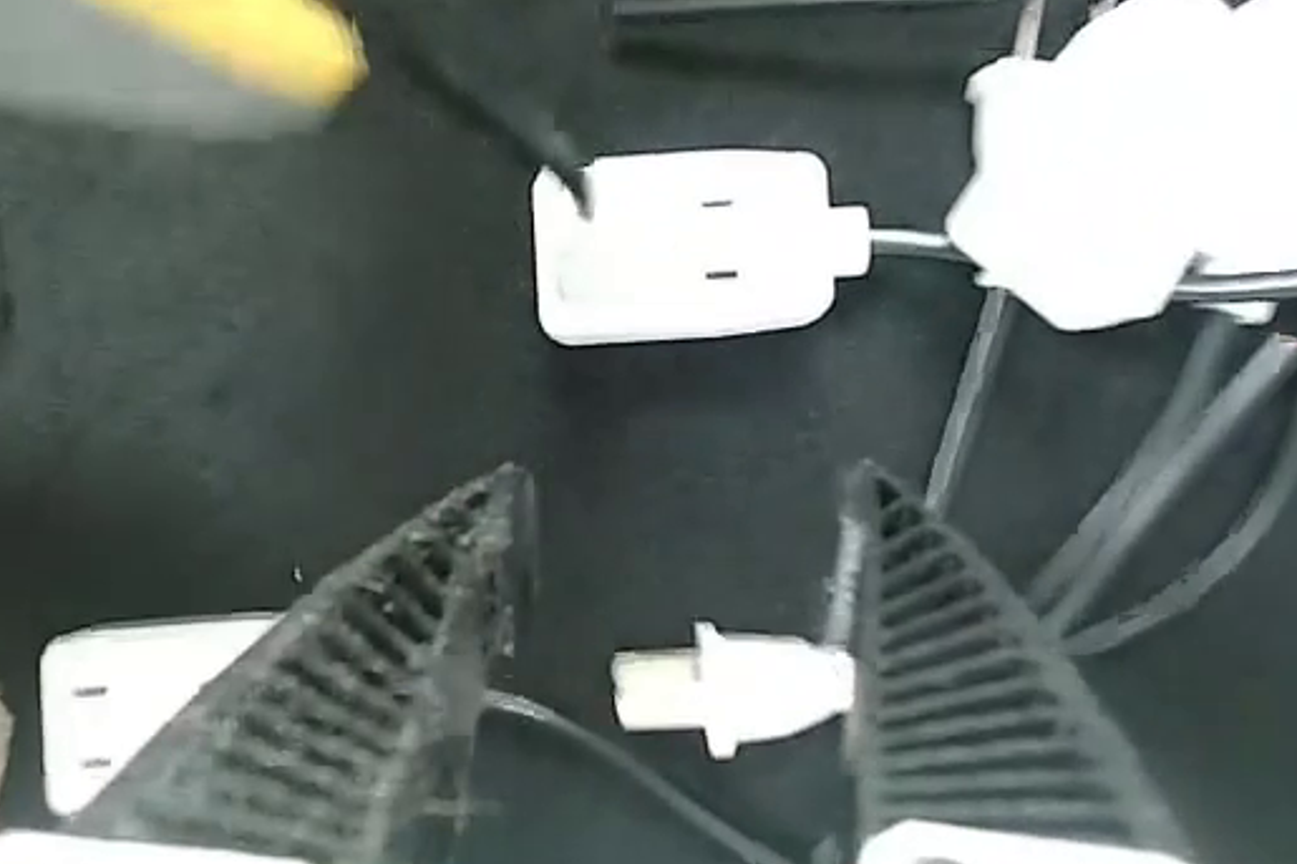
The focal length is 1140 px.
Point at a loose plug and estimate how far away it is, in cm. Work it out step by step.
Position in the image: (724, 688)
Endpoints: (719, 759), (739, 633)
Apparent size = sqrt((739 - 719)^2 + (759 - 633)^2) = 128 px
True size: about 2.3 cm
Depth = focal length * true size / apparent size = 1140 * 2.3 / 128 = 20.5 cm
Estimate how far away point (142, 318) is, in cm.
20.6
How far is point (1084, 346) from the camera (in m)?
0.209
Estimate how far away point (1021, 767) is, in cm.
8.9
